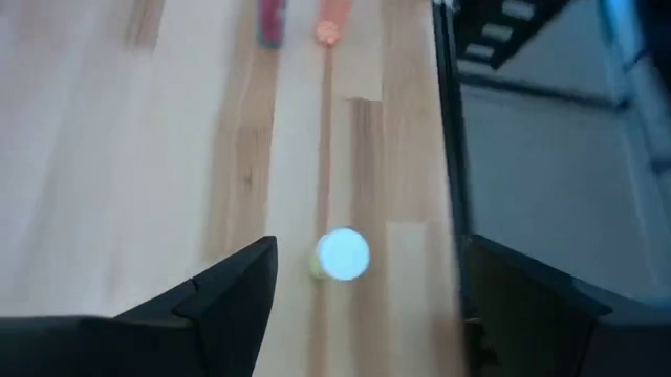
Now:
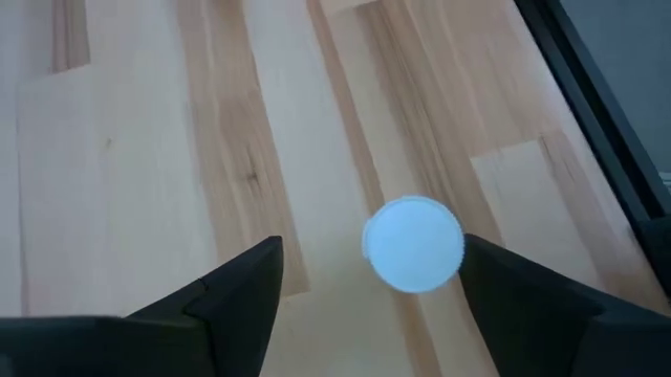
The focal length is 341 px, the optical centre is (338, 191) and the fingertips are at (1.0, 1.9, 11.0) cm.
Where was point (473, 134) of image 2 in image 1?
[392, 206]
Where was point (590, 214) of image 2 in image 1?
[438, 277]
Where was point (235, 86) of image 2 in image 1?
[255, 116]
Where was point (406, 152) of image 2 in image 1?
[351, 202]
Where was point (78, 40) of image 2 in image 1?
[149, 32]
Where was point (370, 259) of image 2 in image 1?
[321, 257]
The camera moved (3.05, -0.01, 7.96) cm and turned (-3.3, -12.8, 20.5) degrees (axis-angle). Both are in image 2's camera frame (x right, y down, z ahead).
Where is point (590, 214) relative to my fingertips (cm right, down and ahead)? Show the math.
In image 1: (438, 277)
Lens distortion: too large to triangulate
Depth ~ 14.6 cm
Right of the camera ~ 11.0 cm
Down from the camera ~ 1.0 cm
From the fingertips = (right, down, depth) - fingertips = (11.0, 1.0, 14.6) - (1.0, 1.9, 11.0) = (10.0, -0.9, 3.6) cm
Would the fingertips close on that exact spot? no
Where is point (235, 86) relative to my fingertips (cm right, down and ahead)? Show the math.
In image 1: (255, 116)
Lens distortion: small
With the camera's turn undone = (255, 116) rotated by (3.3, 12.8, -20.5) degrees = (307, 118)
Shift in x = 307 - 235 = 72 px
Pixels from centre = 307 - 338 = -31 px
Depth = (focal length * move right - pixels from centre * move ahead) / shift = (341 * 3.05 - (-31) * 7.96) / 72 = (1040.05 - (-246.76)) / 72 = 1286.81 / 72 = 17.9 cm
Right of the camera = (x - centre x) * depth / focal length = (235 - 338) * 17.9 / 341 = -5.4 cm
Down from the camera = (y - centre y) * depth / focal length = (86 - 191) * 17.9 / 341 = -5.5 cm
From the fingertips = (right, down, depth) - fingertips = (-5.4, -5.5, 17.9) - (1.0, 1.9, 11.0) = (-6.4, -7.4, 6.9) cm
Would the fingertips close on that exact spot? no
